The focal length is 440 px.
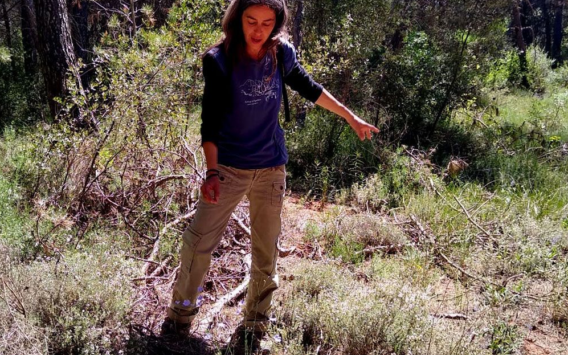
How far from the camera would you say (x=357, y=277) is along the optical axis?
135 inches

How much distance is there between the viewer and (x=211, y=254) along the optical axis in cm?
227

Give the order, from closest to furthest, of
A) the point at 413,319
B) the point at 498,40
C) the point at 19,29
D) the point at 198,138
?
1. the point at 413,319
2. the point at 198,138
3. the point at 498,40
4. the point at 19,29

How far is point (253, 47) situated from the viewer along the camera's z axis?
2121 millimetres

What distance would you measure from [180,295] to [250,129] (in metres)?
0.96

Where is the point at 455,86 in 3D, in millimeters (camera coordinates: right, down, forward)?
(2644, -1411, 6994)

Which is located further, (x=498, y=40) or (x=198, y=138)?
(x=498, y=40)

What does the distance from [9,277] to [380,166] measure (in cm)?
431

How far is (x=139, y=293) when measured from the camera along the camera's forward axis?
2.72 metres

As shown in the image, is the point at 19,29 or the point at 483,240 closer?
the point at 483,240

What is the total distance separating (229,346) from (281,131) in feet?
4.00

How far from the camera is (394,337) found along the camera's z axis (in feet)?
8.15

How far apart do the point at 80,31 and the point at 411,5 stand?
20.5ft

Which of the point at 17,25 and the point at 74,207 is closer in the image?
the point at 74,207

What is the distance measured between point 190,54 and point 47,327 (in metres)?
2.65

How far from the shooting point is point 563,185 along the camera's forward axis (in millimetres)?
5015

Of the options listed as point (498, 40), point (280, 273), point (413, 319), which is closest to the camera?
point (413, 319)

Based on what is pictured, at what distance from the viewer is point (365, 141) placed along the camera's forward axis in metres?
6.28

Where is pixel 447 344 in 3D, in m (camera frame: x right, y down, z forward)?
(0.88, 0.91, 2.46)

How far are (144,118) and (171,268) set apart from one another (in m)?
1.27

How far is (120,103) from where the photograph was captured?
11.0 ft

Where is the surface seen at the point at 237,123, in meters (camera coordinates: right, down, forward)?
(-0.23, -0.27, 2.18)

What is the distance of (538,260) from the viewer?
11.3ft
